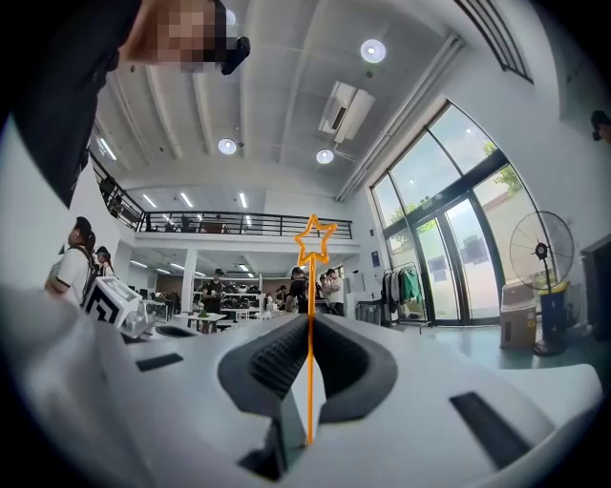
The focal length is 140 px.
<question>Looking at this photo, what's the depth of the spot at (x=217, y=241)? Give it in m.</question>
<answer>4.05 m, roughly.</answer>
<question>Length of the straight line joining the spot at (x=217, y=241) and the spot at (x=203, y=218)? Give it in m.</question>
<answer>It comes to 1.50 m.</answer>
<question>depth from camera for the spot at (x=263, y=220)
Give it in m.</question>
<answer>About 4.97 m from the camera.</answer>
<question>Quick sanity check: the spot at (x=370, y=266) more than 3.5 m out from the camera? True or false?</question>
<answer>True.</answer>
